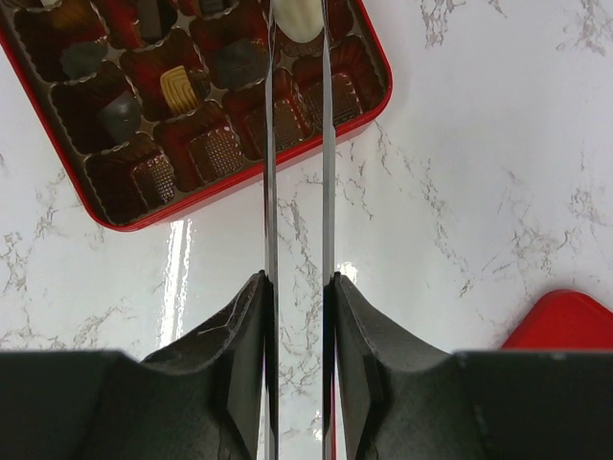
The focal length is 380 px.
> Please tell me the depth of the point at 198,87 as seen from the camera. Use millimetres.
221 mm
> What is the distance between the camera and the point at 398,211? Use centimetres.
26.2 cm
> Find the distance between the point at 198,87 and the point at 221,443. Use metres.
0.202 m
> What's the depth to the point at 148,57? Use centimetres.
21.3 cm
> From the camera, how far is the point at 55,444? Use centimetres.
3.0 cm
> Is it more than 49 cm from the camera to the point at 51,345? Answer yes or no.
No
